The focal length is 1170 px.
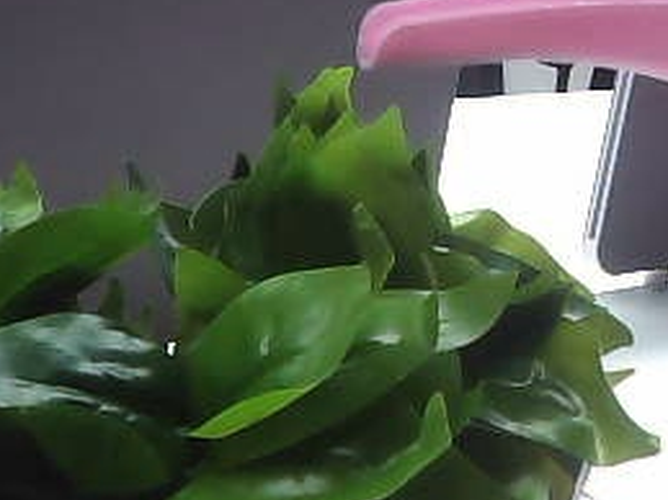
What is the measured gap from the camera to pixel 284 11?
79.4cm

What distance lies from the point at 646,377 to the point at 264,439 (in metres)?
0.714

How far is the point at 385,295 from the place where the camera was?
0.966 ft

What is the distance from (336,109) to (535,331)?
4.36 inches

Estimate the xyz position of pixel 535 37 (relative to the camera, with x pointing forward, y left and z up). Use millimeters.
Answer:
(351, -57, 61)

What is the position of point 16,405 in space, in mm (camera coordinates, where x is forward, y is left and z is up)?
(251, 70, -35)

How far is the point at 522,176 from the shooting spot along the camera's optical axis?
1504 millimetres

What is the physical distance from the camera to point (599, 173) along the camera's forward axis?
104.7 centimetres

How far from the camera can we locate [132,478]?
0.855 ft

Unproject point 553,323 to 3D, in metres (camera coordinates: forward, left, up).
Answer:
(0.311, -0.055, -0.019)

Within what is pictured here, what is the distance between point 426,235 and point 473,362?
3.6cm

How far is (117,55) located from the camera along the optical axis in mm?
731

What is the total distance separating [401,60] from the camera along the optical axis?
1.123 ft

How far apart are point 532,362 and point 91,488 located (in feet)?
0.397

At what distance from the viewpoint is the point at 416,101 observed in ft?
2.908

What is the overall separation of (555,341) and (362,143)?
0.076m

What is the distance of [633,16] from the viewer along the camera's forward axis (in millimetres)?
354
